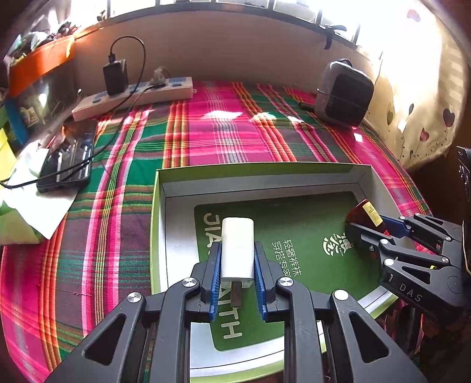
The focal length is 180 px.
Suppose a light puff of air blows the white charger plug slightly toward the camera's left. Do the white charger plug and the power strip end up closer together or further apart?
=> closer together
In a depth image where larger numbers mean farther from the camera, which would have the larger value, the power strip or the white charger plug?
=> the power strip
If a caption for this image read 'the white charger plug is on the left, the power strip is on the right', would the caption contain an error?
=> yes
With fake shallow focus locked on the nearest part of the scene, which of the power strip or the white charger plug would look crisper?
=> the white charger plug
